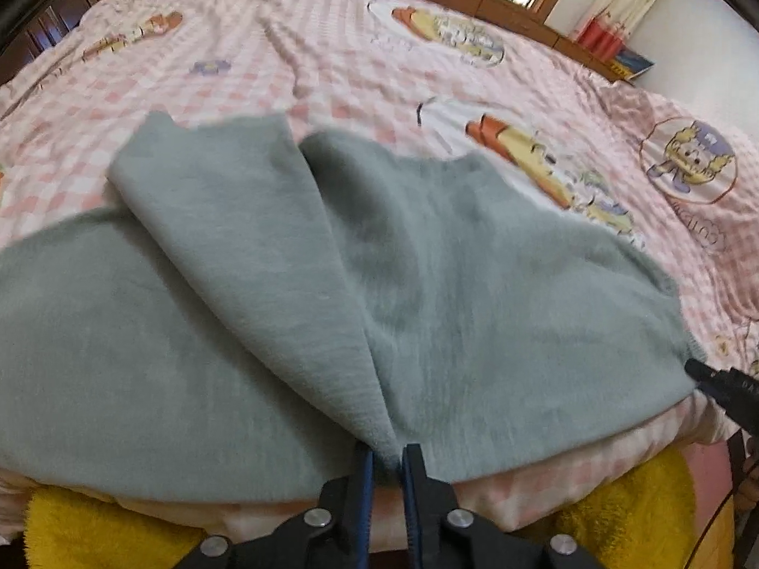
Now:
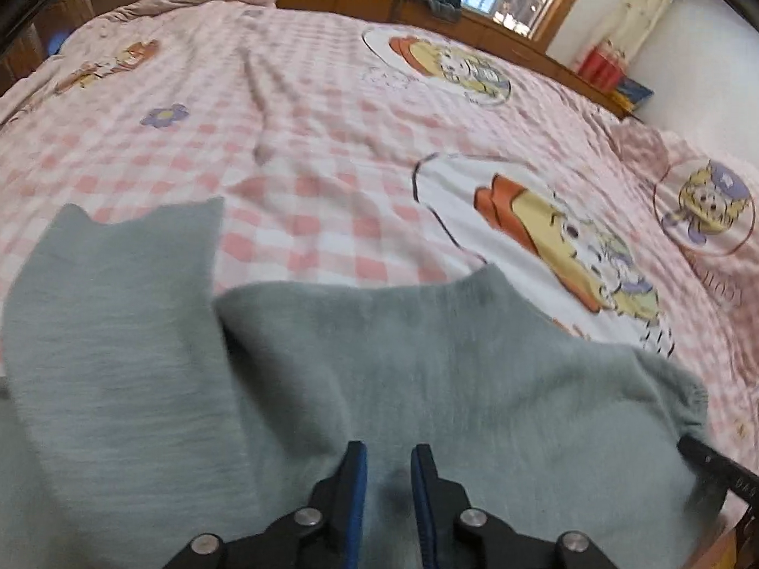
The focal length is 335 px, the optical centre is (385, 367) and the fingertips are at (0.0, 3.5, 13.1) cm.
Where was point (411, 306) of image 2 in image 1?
[422, 168]
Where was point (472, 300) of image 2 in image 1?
[463, 171]
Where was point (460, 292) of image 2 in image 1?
[455, 163]
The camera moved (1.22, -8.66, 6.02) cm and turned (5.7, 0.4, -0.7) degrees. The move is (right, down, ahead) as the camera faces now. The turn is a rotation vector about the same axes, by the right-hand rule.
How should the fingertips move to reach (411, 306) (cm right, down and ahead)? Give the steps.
Match in image 1: (422, 168)
Lens distortion: too large to triangulate
Estimated depth ≈ 15.8 cm
Right of the camera = (x - centre x) · depth / focal length = (411 - 385) · 15.8 / 335 = 1.2 cm
Down from the camera = (y - centre y) · depth / focal length = (306 - 367) · 15.8 / 335 = -2.9 cm
Offset = (right, down, depth) - fingertips = (1.2, -2.9, 15.8) - (0.0, 3.5, 13.1) = (1.2, -6.4, 2.7) cm
Between the fingers? no
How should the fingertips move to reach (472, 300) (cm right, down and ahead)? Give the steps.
Match in image 1: (463, 171)
Lens distortion: too large to triangulate
Estimated depth ≈ 16.5 cm
Right of the camera ≈ 4.5 cm
Down from the camera ≈ -3.4 cm
Offset = (right, down, depth) - fingertips = (4.5, -3.4, 16.5) - (0.0, 3.5, 13.1) = (4.5, -6.9, 3.4) cm
Between the fingers? no
